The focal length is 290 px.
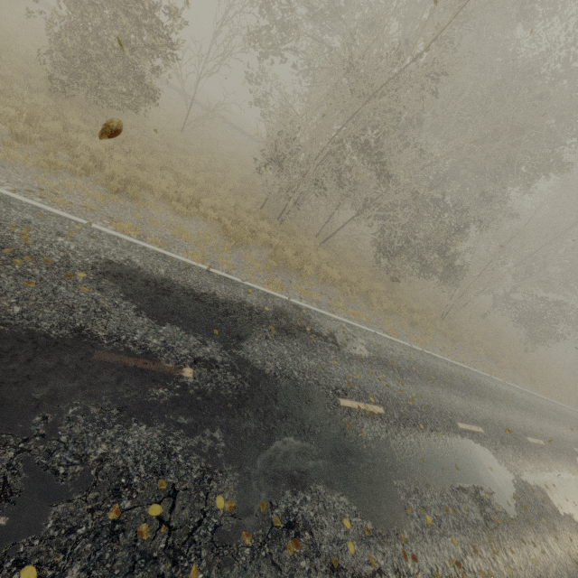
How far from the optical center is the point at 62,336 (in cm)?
424

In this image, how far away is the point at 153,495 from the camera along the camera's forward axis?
3.47 metres

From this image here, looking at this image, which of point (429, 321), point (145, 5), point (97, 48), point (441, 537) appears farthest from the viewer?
point (429, 321)

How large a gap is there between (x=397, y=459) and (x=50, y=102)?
14.4 metres

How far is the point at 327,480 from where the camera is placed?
195 inches

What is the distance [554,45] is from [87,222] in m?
19.2

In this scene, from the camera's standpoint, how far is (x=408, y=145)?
1401 cm

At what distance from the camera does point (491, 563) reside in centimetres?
571

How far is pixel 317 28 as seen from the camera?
16.0 m

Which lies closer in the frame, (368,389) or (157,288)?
(157,288)

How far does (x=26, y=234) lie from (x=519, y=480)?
13.9 meters

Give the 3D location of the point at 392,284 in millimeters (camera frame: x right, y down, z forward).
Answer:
(6077, -292, 16984)

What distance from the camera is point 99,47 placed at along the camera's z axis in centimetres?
1051

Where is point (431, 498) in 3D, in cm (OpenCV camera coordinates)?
(297, 437, 604)

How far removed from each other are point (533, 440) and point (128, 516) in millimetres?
14664

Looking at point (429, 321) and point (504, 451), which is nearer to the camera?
point (504, 451)

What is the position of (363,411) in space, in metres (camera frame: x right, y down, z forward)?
(1.77, 2.91, 6.87)

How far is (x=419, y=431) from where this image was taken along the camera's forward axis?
7566 millimetres

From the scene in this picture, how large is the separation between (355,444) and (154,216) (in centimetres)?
817

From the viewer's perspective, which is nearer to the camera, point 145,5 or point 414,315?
point 145,5

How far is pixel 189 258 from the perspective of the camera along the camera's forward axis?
793 centimetres

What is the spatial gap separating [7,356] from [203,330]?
292cm

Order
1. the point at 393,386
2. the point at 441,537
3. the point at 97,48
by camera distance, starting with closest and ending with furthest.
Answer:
the point at 441,537, the point at 393,386, the point at 97,48
